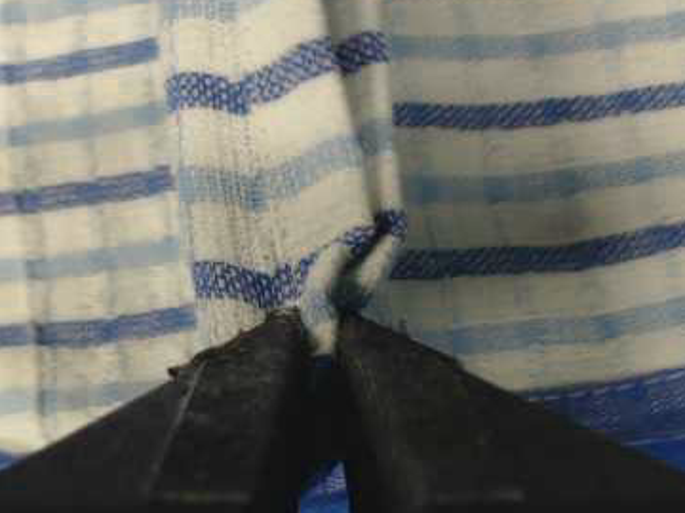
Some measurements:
**Determine the additional camera distance of the point at [659, 382] over the point at [332, 151]. Measure in mm. Number only.**
49

**The point at [486, 147] is how far from the camera (mm)? Number only.**
235

**Checking: how far is the point at [567, 35] from my camera right now (mm)? Number only.**
240

**If I'm looking through this camera, how far away is the point at [33, 392] (mm)? Number only.**
234

**Taking 300 millimetres as the threshold, is the point at [463, 46] beyond it from the camera? Answer yes or no.**
No

**How far from the camera would you say the point at [160, 365] is (mm)? Number only.**
236

